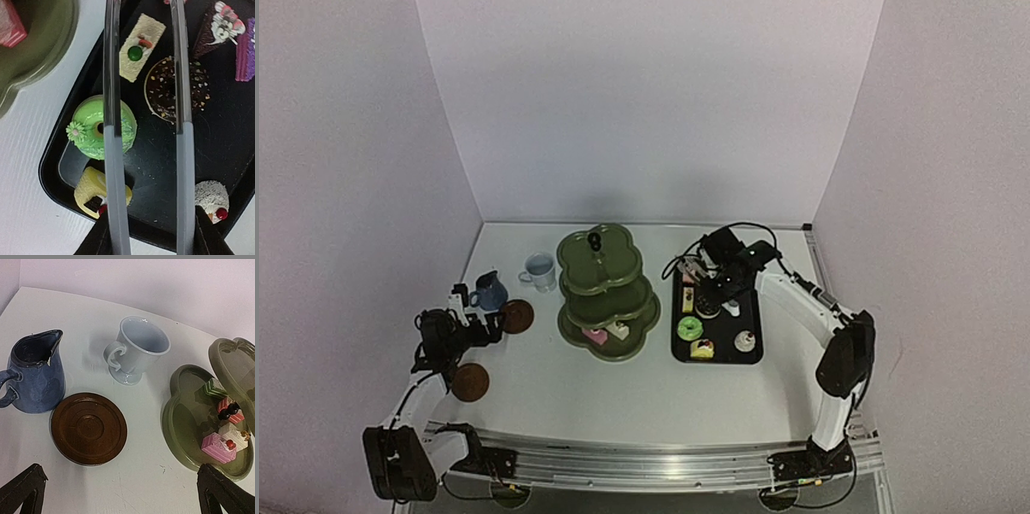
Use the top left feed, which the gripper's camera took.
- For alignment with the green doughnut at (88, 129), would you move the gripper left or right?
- Left for the green doughnut at (88, 129).
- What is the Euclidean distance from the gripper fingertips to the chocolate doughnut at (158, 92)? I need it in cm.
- Around 14.4 centimeters, I'd say.
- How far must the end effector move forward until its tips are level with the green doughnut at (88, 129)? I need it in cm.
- Roughly 12.6 centimeters.
